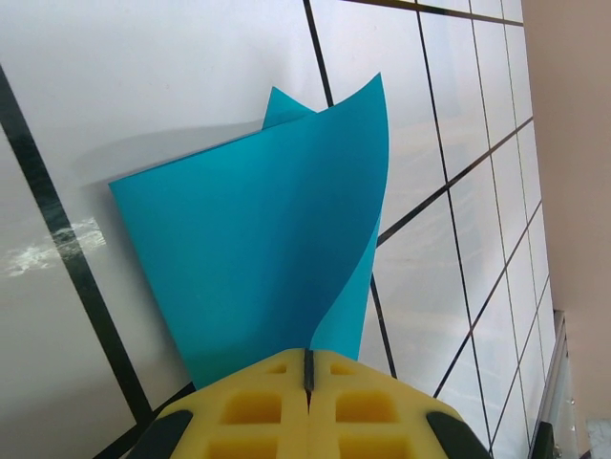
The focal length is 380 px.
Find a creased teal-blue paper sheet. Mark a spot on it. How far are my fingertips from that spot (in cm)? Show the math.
Where the fingertips would meet: pixel (309, 369), depth ~ 9.4 cm
Creased teal-blue paper sheet: pixel (253, 229), depth ~ 8.9 cm
Ahead = object depth - fingertip depth = 8.9 - 9.4 = -0.5 cm
Right of the fingertips ~ -1.3 cm
Down from the fingertips ~ -3.5 cm
Straight-line distance = sqrt(ahead**2 + right**2 + down**2) = sqrt((-0.5)**2 + (-1.3)**2 + (-3.5)**2) = 3.8 cm
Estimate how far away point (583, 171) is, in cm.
49.1
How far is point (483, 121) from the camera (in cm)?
28.6
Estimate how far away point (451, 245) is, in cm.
22.9
